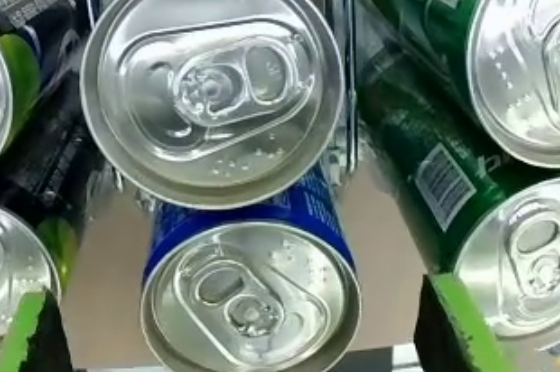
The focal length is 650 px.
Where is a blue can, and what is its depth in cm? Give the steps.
Location: (250, 311)
Opposite edges: (142, 317), (352, 266)
Span in pixels = sqrt((352 - 142)^2 + (317 - 266)^2) = 216 px
Physical span: about 5.0 cm
Distance from the camera = focal length * physical span / span in pixels = 650 * 5.0 / 216 = 15.0 cm
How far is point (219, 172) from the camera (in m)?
0.133
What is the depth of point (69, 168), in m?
0.198
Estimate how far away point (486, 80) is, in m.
0.125
